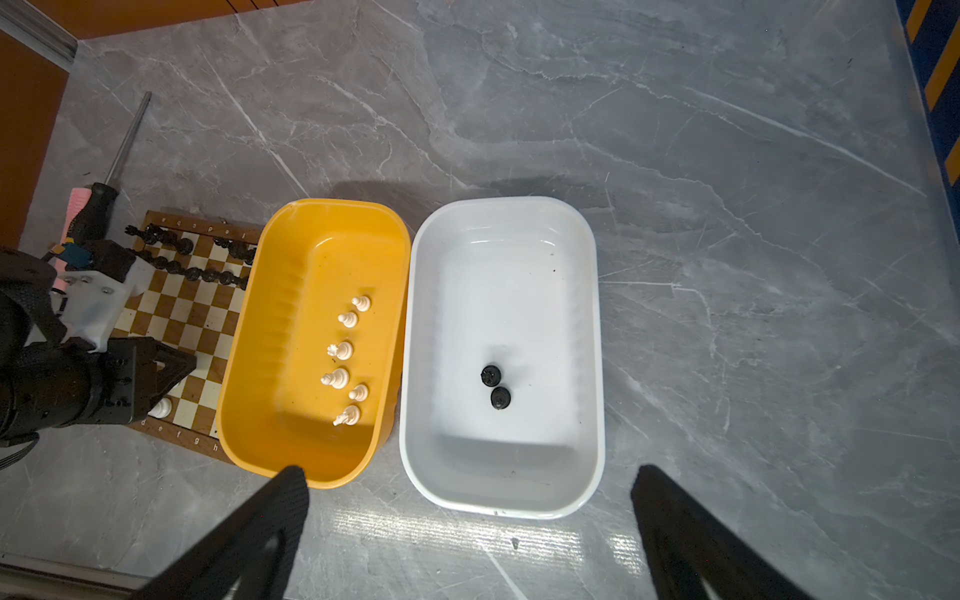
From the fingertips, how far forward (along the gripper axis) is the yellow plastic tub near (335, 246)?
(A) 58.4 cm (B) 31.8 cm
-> B
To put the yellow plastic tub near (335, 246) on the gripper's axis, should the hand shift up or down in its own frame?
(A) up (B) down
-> B
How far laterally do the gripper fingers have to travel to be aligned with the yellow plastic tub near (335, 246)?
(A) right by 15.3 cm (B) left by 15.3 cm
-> B
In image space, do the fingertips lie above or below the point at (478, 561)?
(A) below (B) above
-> B
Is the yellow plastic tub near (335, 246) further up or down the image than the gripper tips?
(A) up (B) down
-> A
